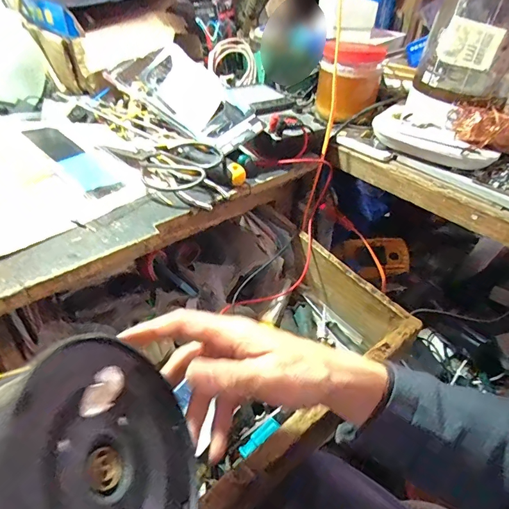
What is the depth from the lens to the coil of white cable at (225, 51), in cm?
70.2
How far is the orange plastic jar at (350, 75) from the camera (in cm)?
63.2
